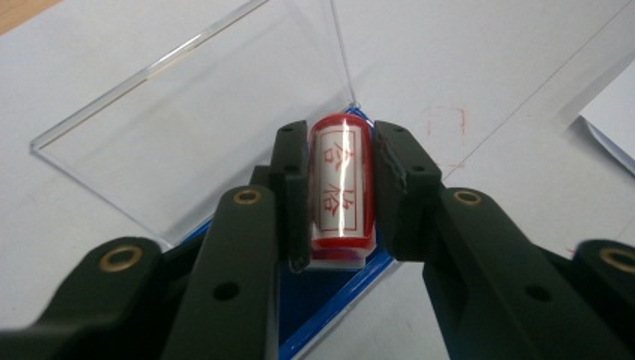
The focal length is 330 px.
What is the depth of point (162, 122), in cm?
21.7
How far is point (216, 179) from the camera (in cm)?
20.4
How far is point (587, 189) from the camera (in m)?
0.199
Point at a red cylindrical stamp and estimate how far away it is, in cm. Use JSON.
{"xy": [342, 243], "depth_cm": 9.9}
